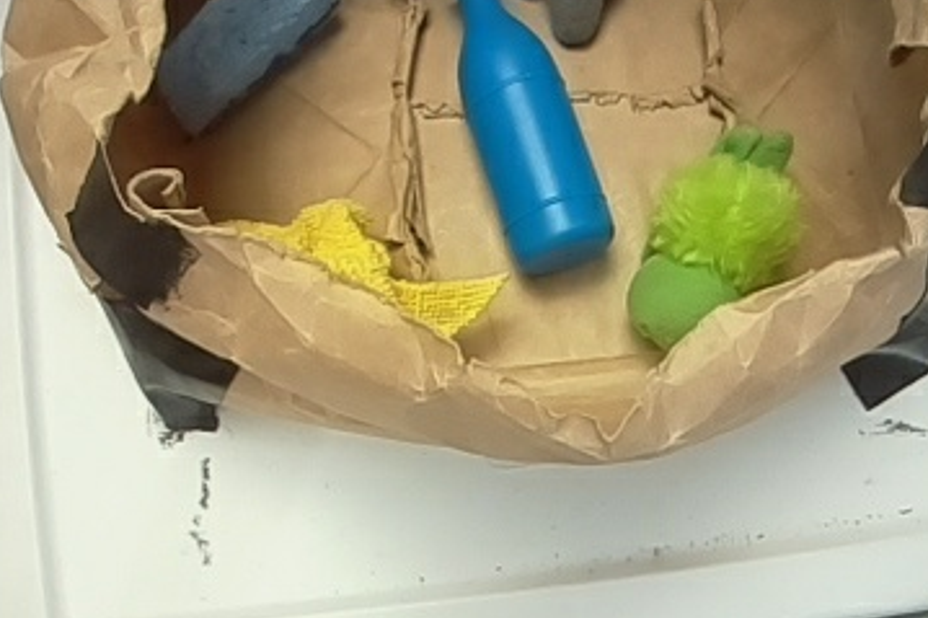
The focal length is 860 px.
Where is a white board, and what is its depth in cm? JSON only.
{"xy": [536, 521], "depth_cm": 28.1}
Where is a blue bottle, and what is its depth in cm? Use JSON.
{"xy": [526, 104], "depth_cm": 26.3}
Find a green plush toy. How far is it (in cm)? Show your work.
Pixel: (717, 236)
Edge pixels: (630, 284), (793, 183)
Span in pixels = √((793 - 630)² + (284 - 183)²) = 192 px
Actual span ≈ 5.6 cm
Depth = focal length × actual span / span in pixels = 860 × 5.6 / 192 = 25.1 cm
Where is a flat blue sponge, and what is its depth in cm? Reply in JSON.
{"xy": [246, 27], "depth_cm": 27.9}
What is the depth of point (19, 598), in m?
0.29
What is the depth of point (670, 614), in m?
0.28
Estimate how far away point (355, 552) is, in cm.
28.2
